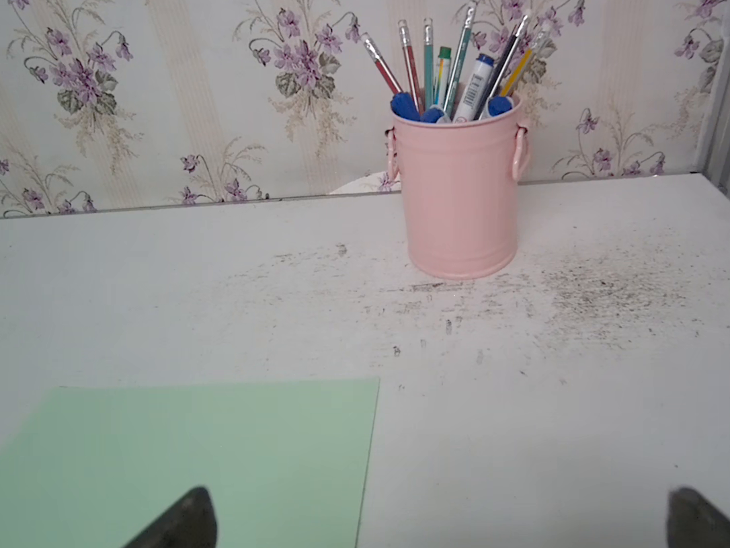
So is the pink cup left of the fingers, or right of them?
right

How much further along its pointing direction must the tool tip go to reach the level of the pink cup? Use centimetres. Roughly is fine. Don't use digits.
twenty-five centimetres

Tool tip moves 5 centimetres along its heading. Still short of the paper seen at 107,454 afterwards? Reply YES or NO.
YES

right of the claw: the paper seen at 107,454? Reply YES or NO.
NO

